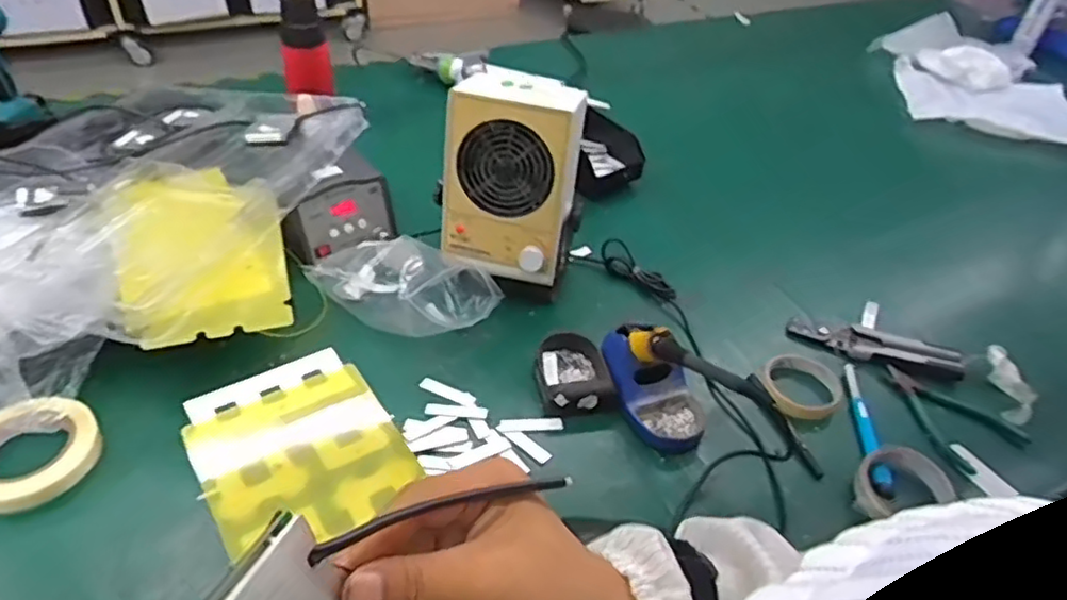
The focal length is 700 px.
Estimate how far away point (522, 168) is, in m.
0.765
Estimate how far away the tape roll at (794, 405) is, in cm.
78.6
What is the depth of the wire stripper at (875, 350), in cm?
84.1
